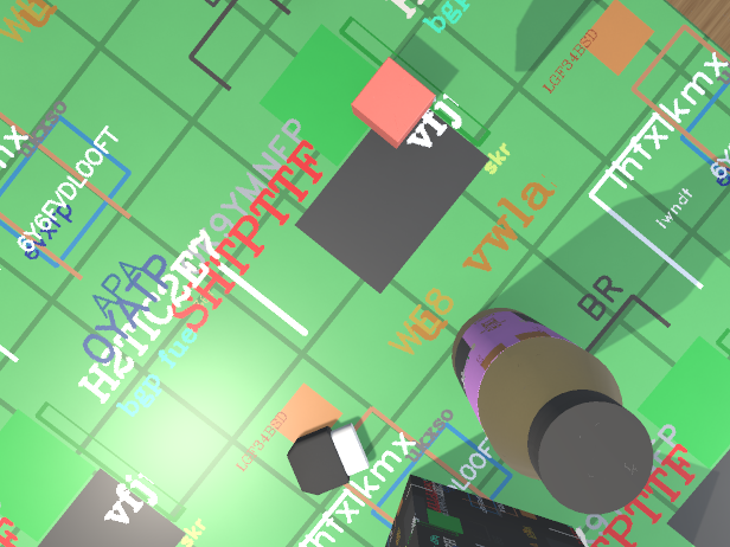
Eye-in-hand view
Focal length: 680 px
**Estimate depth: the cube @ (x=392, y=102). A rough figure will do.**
0.28 m

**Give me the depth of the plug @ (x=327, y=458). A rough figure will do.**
0.31 m

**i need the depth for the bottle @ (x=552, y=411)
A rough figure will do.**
0.18 m

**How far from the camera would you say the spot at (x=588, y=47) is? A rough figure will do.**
0.30 m

